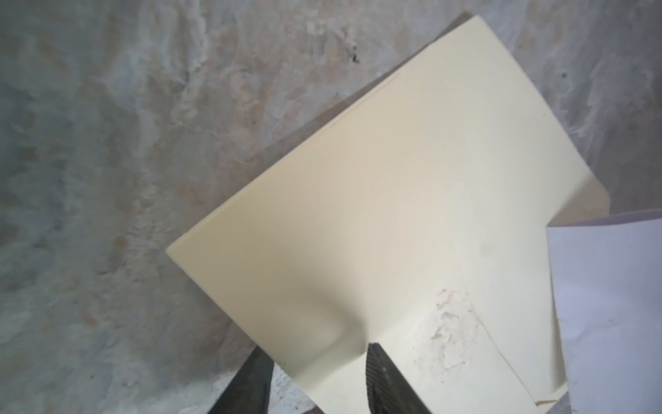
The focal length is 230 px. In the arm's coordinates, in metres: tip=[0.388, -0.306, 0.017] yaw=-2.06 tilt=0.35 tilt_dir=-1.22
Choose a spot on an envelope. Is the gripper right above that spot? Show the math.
Envelope: pixel (393, 215)
Spot straight below the gripper: (315, 347)
Gap right in the image ≈ 0.032 m
Gap up in the image ≈ 0.050 m
Image right, in the arm's axes = (cos(yaw), sin(yaw)) = (cos(-2.06), sin(-2.06)) = (-0.470, -0.883)
Image up, in the arm's axes = (-sin(yaw), cos(yaw)) = (0.883, -0.470)
Move = gap right × image right + gap up × image up = 0.032 × (-0.470, -0.883) + 0.050 × (0.883, -0.470) = (0.029, -0.052) m
Goal = tip + move = (0.388, -0.306) + (0.029, -0.052) = (0.417, -0.358) m
Distance to move = √(0.029² + (-0.052)²) = 0.060 m
Lined up (within 0.02 m)? 0.060 ≥ 0.02, so no
